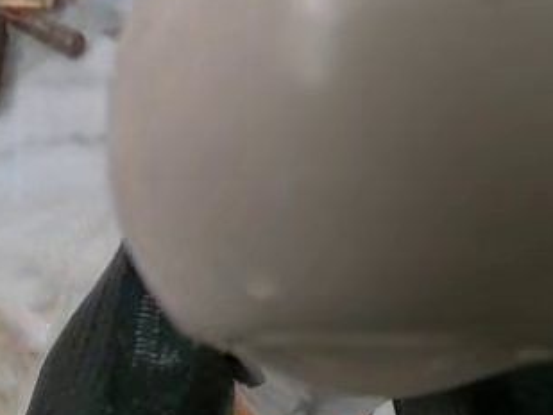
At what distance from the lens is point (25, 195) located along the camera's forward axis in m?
0.974

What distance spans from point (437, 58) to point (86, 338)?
0.138ft

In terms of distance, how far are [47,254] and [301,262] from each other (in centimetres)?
91.4

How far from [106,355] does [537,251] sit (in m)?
0.037

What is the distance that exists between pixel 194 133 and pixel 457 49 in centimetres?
2.2

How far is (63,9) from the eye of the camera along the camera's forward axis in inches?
47.15

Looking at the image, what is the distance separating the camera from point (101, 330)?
70mm

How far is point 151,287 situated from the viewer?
2.73 inches

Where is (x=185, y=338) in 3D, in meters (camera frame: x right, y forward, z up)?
(-0.008, 0.065, -0.011)

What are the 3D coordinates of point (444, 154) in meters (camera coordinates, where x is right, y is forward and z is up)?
(0.013, 0.055, 0.004)

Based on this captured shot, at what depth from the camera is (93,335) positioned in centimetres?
7.0

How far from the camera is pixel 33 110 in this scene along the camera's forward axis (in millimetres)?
1070

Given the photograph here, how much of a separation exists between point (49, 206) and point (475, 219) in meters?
0.964

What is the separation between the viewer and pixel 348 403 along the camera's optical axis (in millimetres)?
96

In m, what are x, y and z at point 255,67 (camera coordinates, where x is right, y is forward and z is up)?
(-0.002, 0.057, 0.011)

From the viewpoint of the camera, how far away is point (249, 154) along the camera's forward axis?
0.057 metres

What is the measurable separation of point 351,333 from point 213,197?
16 millimetres

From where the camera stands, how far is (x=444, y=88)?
55 millimetres
